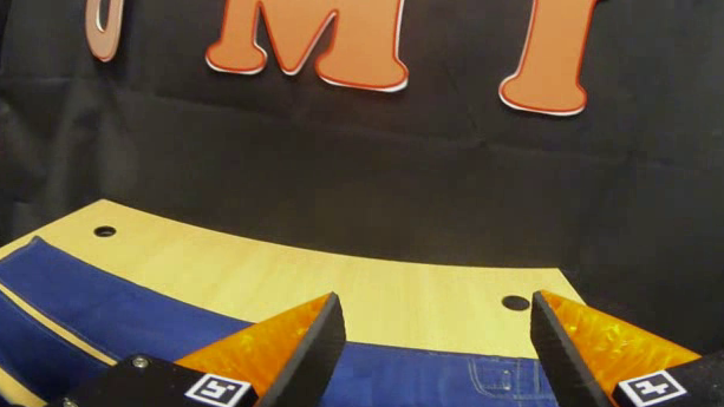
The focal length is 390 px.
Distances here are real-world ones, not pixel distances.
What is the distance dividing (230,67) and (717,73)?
0.930m

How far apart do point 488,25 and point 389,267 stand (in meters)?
0.536

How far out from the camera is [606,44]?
1.551ft

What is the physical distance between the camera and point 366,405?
1.291 feet

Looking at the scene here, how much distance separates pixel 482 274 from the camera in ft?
2.383

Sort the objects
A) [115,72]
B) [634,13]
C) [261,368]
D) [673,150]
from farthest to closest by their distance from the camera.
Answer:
1. [115,72]
2. [673,150]
3. [634,13]
4. [261,368]

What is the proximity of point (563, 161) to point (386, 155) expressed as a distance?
0.312m

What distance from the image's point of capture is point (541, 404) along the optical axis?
37.6 centimetres

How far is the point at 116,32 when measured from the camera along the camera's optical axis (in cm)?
57.9

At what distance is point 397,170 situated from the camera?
64.4cm

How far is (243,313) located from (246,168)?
30.2 cm

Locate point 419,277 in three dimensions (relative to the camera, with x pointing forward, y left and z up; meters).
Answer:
(0.711, -0.105, -0.164)

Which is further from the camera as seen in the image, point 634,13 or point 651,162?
point 651,162

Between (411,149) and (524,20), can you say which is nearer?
(524,20)

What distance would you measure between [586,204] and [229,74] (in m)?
0.713

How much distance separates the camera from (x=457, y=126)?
0.585 meters

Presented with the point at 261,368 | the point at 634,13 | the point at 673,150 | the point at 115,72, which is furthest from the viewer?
the point at 115,72

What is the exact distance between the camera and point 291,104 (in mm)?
616

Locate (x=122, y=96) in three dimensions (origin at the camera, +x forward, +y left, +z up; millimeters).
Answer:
(661, 526, 219)

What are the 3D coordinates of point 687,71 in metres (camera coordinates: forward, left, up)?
(0.457, -0.590, 0.246)

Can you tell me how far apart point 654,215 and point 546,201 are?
0.886 feet

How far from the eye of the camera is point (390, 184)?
0.661m

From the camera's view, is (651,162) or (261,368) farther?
(651,162)
